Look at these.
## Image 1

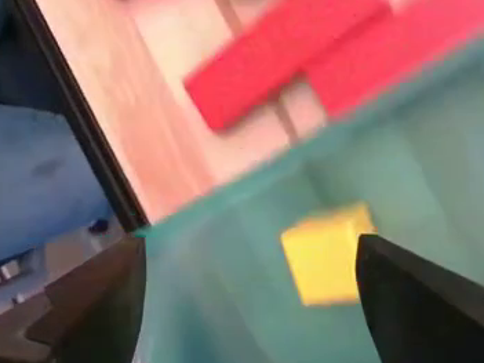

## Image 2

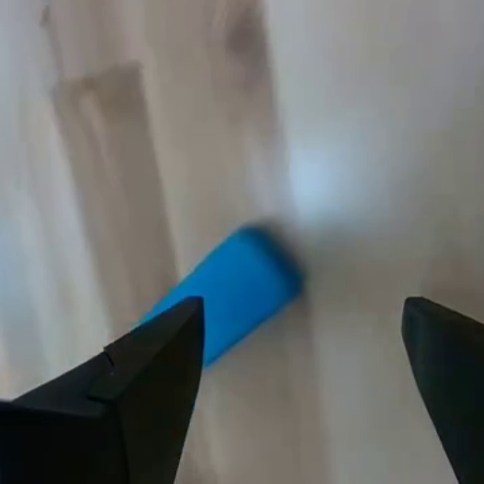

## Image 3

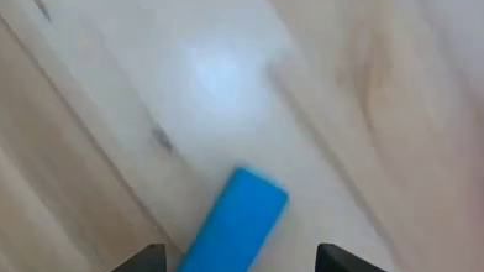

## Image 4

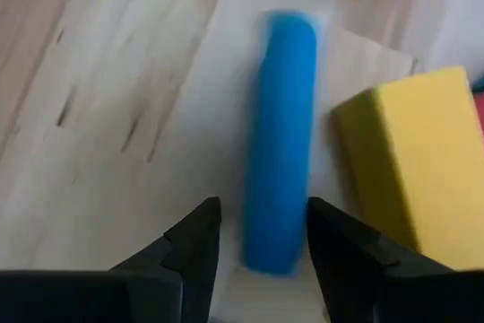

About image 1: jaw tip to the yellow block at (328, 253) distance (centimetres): 9.6
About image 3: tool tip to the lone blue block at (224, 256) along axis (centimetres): 5.1
